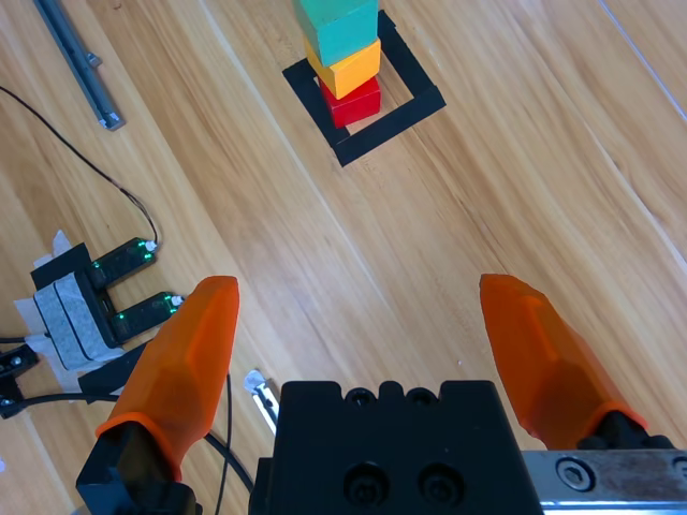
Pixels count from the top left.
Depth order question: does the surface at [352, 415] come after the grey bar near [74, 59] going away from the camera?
no
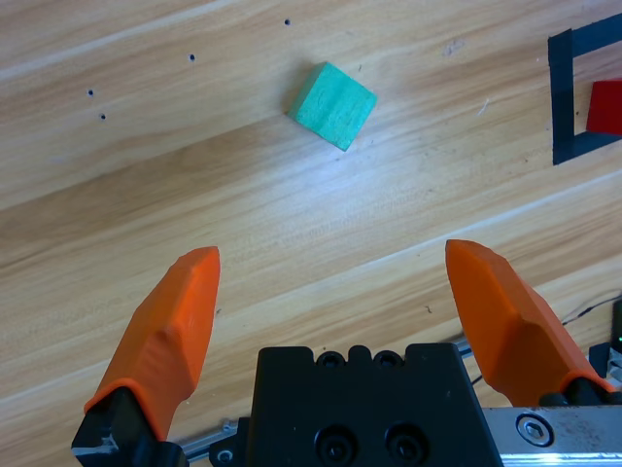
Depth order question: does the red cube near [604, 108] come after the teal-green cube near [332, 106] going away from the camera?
yes
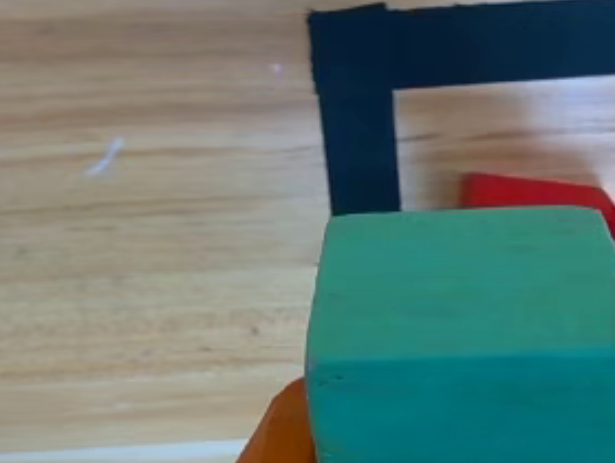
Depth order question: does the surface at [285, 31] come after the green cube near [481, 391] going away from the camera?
yes
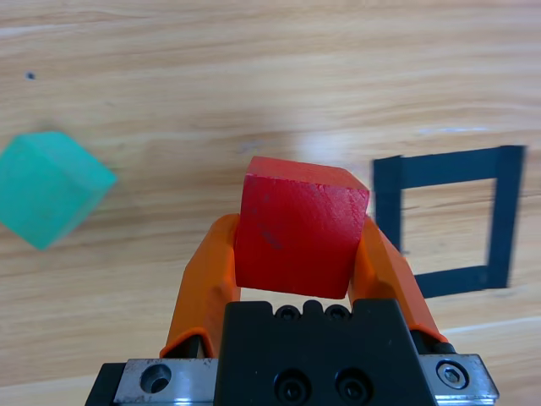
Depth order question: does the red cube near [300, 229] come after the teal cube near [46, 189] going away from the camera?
no
